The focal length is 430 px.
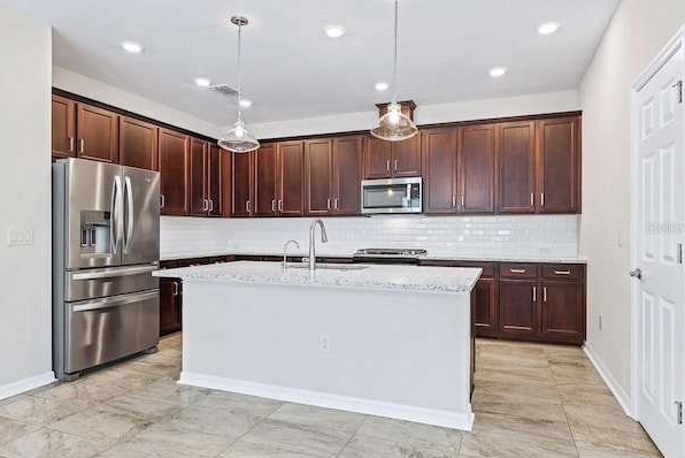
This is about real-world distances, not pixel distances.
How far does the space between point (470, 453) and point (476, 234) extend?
10.7 feet

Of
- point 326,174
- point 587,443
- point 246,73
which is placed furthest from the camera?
point 326,174

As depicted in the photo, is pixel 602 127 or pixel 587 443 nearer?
pixel 587 443

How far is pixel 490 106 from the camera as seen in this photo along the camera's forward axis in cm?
490

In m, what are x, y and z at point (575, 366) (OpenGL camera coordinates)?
(1.98, -1.17, -3.63)

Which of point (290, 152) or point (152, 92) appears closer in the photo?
point (152, 92)

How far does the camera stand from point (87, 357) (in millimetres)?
3408

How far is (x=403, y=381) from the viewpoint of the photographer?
2608 millimetres

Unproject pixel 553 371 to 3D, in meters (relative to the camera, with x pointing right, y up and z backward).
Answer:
(1.74, -1.17, -3.50)

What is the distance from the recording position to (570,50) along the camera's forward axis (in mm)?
3581

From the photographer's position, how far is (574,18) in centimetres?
306

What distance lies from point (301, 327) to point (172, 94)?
3279 mm

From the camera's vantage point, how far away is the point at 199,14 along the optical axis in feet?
9.89

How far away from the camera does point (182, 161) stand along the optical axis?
5181 millimetres

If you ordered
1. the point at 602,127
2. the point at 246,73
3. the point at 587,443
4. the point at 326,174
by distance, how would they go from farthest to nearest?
the point at 326,174 → the point at 246,73 → the point at 602,127 → the point at 587,443

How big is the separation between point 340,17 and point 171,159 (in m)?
2.88

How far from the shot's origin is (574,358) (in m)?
3.86

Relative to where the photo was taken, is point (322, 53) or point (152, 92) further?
point (152, 92)

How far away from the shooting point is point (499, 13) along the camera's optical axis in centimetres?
298

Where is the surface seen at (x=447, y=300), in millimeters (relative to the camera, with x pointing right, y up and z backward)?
(619, -422, -2506)

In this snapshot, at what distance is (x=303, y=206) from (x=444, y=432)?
143 inches

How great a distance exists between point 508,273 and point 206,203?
12.3 feet

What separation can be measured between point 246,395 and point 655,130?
2994 millimetres
